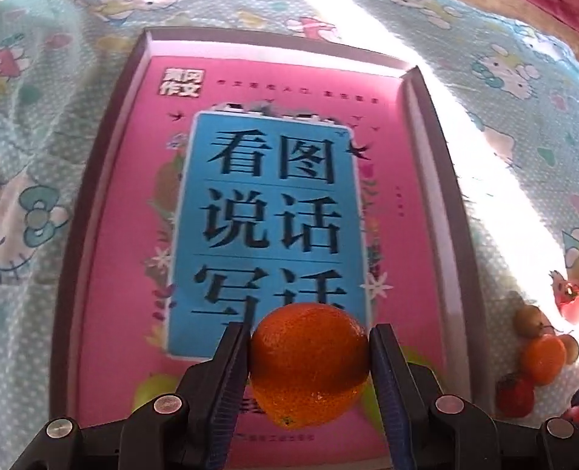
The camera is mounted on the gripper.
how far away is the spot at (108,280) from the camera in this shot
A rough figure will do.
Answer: 19 cm
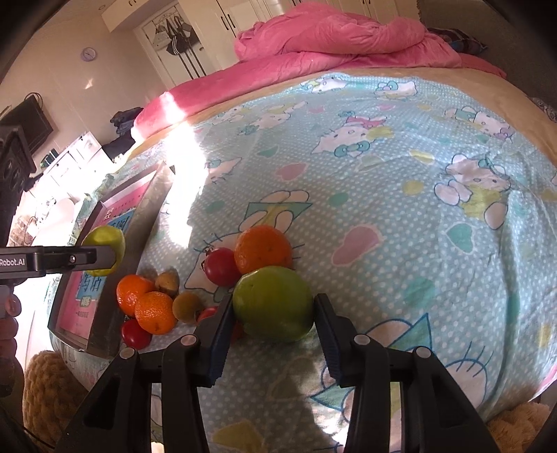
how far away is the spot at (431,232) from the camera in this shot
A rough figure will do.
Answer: 12 cm
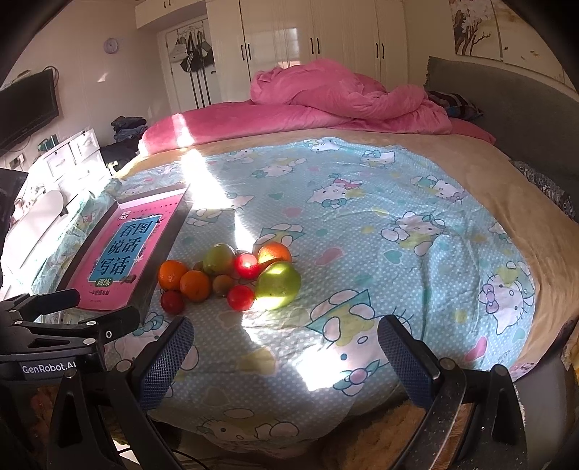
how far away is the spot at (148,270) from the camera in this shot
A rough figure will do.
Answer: 26 cm
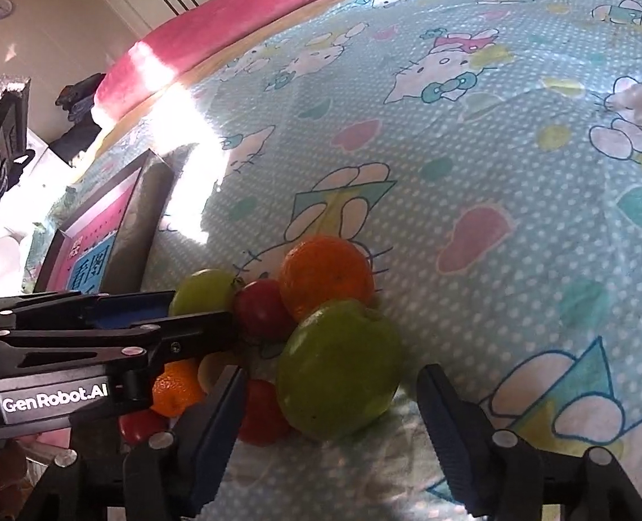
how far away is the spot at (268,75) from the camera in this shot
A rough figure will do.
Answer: 37 cm
